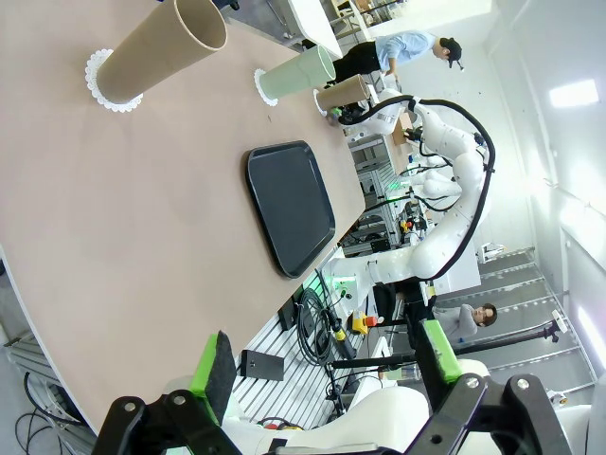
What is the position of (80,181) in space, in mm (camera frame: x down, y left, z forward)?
(-52, 243, 310)

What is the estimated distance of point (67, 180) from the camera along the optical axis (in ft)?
0.970

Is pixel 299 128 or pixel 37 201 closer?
pixel 37 201

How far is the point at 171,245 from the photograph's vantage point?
1.372 ft

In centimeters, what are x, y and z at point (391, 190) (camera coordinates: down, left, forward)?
(-31.9, -68.8, 266.0)

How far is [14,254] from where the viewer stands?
229 mm

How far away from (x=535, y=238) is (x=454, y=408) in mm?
5747

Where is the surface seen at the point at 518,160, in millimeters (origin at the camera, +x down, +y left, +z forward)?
(-1048, -3223, 4403)

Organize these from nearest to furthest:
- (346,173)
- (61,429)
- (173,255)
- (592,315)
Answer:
1. (173,255)
2. (61,429)
3. (346,173)
4. (592,315)

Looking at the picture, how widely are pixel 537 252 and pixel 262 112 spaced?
541.3cm

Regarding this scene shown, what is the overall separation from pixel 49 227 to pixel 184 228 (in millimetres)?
196

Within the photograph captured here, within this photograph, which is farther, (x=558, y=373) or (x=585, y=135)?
(x=558, y=373)

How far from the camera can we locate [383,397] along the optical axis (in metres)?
0.447

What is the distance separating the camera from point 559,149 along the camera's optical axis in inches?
114.83

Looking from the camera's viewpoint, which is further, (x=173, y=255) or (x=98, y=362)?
(x=173, y=255)

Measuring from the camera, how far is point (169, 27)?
0.273 m

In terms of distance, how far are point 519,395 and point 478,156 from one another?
1.121 metres

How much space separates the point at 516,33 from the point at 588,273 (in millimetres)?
2796

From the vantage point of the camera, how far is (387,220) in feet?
8.431

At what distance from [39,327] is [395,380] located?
1.297m

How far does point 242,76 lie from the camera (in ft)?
2.199

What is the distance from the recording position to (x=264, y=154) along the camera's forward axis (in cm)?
67.7

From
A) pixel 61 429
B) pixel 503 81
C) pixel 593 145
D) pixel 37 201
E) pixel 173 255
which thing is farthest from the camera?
pixel 503 81
